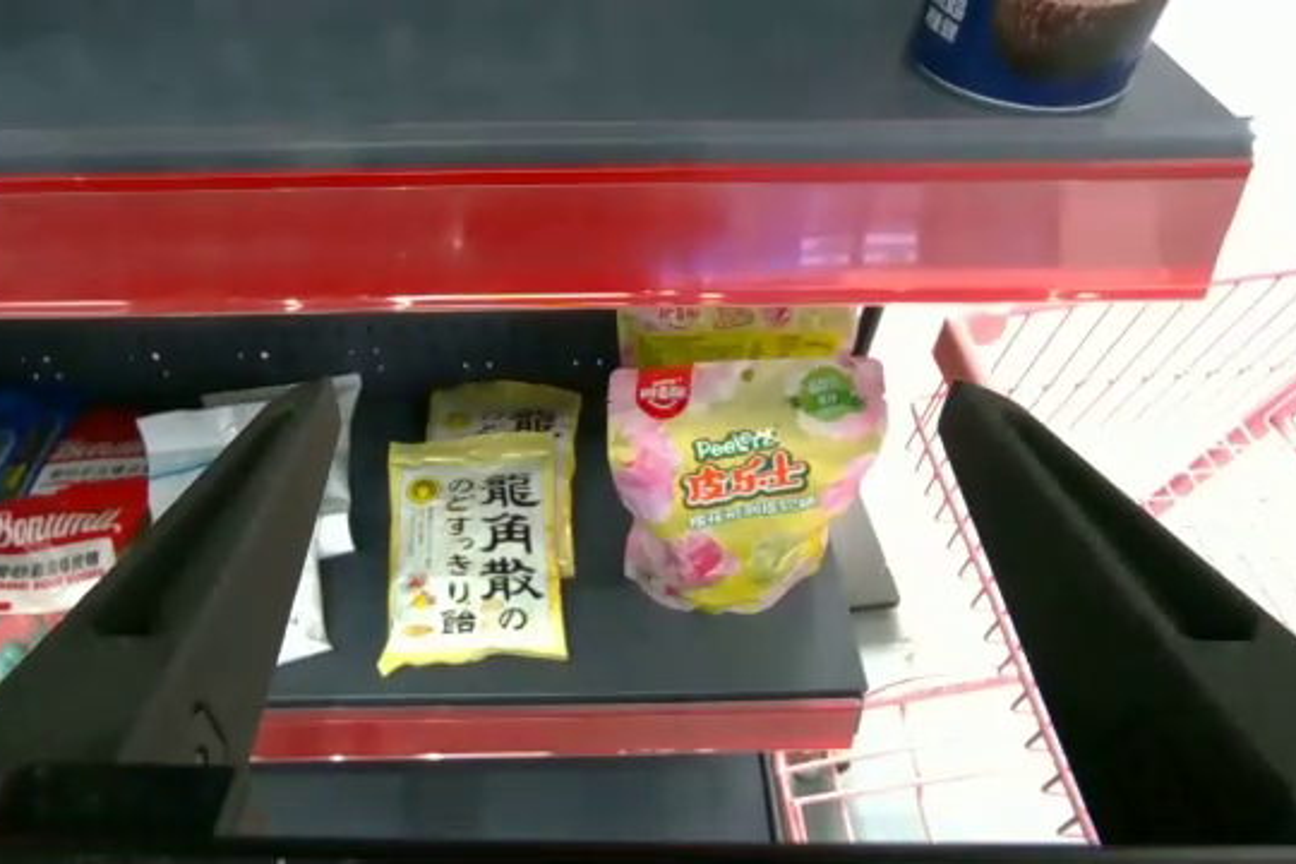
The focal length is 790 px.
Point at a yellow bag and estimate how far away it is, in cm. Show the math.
Position in the image: (471, 553)
Endpoints: (390, 555), (556, 552)
Apparent size = sqrt((556 - 390)^2 + (555 - 552)^2) = 166 px
Real size: about 12.2 cm
Depth = focal length * real size / apparent size = 790 * 12.2 / 166 = 58.1 cm
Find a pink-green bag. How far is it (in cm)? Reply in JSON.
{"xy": [742, 481], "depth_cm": 49.5}
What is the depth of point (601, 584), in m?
0.593
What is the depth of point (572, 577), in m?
0.596
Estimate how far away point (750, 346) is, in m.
0.553
